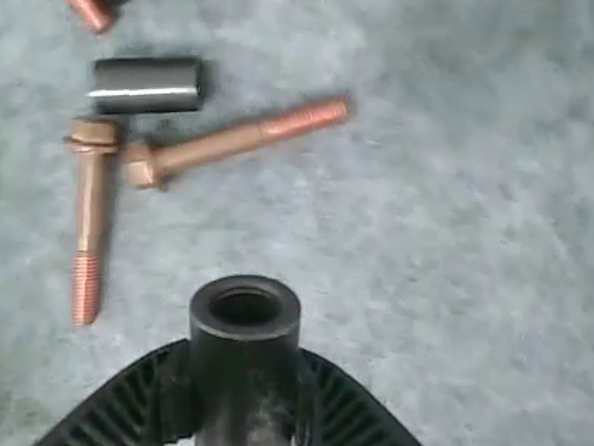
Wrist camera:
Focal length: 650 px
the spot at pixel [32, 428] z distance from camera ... 25.1 centimetres
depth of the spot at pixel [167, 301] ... 23.9 centimetres
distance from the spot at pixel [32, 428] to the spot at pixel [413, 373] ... 15.1 centimetres
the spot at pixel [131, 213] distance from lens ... 23.4 centimetres
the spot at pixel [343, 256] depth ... 23.3 centimetres
